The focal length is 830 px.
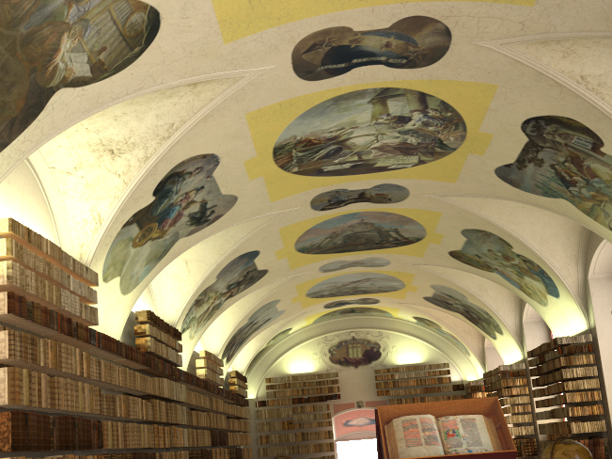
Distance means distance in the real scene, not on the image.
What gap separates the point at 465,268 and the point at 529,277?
10.2 feet

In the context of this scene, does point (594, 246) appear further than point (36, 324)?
Yes

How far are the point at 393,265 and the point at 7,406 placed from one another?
19531mm

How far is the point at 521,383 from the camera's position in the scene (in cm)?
2886

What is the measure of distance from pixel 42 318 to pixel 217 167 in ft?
18.2

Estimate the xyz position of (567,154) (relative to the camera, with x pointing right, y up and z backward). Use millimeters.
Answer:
(4824, 1368, -15917)

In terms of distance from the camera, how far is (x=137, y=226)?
15.5 metres

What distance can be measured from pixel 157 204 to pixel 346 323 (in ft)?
82.1

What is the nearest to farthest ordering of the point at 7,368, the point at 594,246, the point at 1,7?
the point at 1,7
the point at 7,368
the point at 594,246

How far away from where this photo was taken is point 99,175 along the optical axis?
13939 mm

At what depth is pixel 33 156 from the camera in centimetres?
1332

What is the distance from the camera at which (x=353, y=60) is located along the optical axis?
13.4 meters

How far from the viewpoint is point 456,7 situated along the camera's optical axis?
11938 mm

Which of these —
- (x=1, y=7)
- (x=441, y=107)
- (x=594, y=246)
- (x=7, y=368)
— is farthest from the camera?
(x=594, y=246)

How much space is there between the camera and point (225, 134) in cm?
1464

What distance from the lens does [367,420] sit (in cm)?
3979

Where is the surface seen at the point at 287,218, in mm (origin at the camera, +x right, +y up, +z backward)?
(-482, 268, -21149)

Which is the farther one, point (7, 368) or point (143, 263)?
point (143, 263)

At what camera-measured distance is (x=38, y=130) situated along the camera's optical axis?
34.7 feet

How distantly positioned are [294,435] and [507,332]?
12.8m

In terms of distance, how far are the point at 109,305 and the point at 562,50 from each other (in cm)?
942

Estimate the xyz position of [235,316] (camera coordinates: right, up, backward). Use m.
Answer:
(-2.49, -3.07, -29.26)
